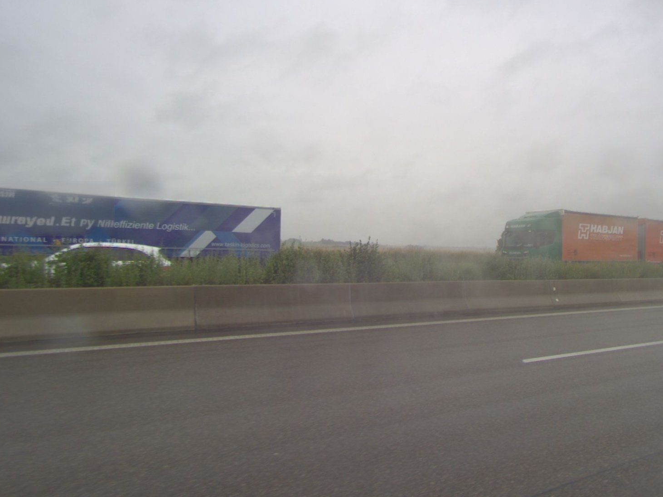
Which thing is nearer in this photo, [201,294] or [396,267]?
[201,294]

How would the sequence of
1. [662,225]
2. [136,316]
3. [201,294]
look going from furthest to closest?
1. [662,225]
2. [201,294]
3. [136,316]

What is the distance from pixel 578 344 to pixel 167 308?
297 inches

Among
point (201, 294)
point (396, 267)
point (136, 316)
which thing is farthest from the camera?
point (396, 267)

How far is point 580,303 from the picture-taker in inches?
549

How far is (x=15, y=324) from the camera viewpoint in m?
7.96

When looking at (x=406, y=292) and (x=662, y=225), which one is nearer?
(x=406, y=292)

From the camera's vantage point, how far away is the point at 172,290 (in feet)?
29.7

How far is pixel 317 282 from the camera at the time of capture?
10.4m

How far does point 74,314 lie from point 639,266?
1877cm

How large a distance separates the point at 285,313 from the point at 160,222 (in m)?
15.7

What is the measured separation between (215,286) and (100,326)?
213 cm

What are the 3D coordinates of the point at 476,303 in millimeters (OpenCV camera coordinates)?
(4061, 1479, 12231)

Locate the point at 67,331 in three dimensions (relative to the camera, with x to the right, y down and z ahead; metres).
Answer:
(-4.62, 1.40, 8.21)

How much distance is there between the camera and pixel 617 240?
86.9 ft

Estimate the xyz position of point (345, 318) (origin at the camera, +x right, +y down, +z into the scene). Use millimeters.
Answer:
(344, 1606, 10572)

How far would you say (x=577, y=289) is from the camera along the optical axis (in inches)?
558

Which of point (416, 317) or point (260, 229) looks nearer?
point (416, 317)

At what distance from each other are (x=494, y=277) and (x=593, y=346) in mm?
5750

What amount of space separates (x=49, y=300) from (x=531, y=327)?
29.8 ft

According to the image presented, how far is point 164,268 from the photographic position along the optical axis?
9614 millimetres

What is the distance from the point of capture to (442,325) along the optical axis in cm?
936

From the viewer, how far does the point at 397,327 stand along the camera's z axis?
9.00 metres
